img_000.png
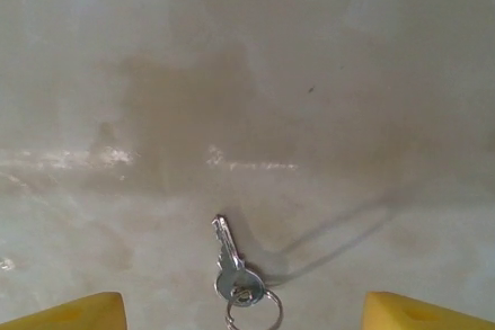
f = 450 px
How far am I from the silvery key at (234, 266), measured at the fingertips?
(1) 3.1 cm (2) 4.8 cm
1

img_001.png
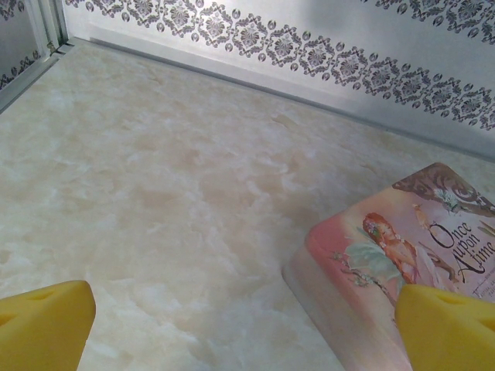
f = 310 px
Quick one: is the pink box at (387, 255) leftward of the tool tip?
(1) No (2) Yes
1

